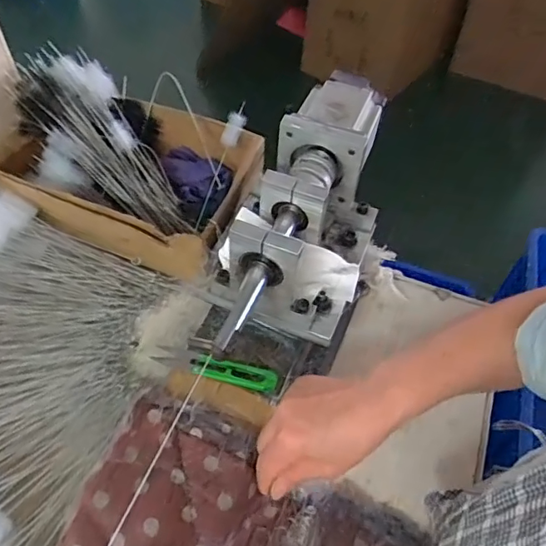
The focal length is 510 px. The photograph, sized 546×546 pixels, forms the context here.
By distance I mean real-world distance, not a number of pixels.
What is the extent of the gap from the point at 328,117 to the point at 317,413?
0.953 feet

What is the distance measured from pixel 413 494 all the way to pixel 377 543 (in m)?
0.061

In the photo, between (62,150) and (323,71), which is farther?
(323,71)

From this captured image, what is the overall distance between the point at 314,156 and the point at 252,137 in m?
0.142

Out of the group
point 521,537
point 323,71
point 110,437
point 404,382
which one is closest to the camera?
point 521,537

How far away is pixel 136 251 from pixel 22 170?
0.631 feet

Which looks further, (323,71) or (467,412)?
(323,71)

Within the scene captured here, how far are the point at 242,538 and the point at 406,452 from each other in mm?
179

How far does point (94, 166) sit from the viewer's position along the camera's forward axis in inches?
23.17

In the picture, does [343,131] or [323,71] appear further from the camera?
[323,71]

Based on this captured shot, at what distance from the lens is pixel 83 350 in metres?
0.514

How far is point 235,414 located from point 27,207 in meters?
0.325

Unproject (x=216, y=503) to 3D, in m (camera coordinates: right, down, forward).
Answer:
(-0.044, 0.179, 0.398)

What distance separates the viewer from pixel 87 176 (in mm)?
608

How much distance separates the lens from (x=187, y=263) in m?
0.543

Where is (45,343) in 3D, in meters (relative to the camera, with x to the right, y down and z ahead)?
(-0.228, 0.070, 0.508)

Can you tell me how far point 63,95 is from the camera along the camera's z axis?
0.595 m

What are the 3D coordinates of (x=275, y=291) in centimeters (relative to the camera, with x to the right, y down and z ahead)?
(0.2, 1.6, 45.1)

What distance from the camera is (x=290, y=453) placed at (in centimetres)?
38.2

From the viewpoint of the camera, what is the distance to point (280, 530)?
42.7cm

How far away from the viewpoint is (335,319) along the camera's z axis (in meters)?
0.486

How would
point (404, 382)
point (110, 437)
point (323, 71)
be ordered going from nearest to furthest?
point (404, 382) < point (110, 437) < point (323, 71)

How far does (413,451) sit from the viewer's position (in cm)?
49.9
